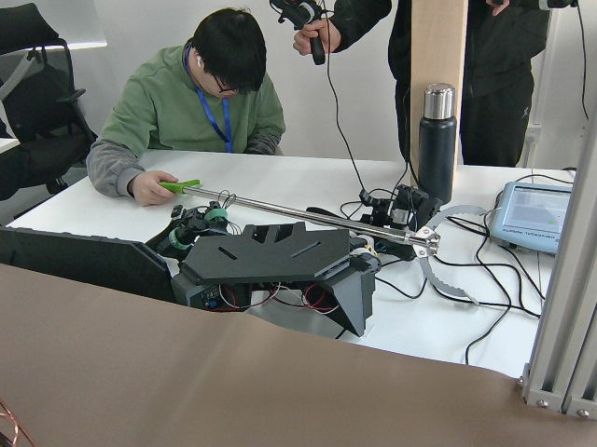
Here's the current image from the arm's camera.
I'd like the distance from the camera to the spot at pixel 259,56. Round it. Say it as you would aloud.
One hundred seventeen centimetres.
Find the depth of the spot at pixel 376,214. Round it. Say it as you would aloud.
Eighty centimetres.
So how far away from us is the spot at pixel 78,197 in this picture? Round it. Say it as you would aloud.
One hundred seventeen centimetres.
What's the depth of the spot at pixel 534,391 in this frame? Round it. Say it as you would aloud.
Thirty-nine centimetres.
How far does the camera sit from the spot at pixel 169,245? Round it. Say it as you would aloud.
Seventy-seven centimetres.
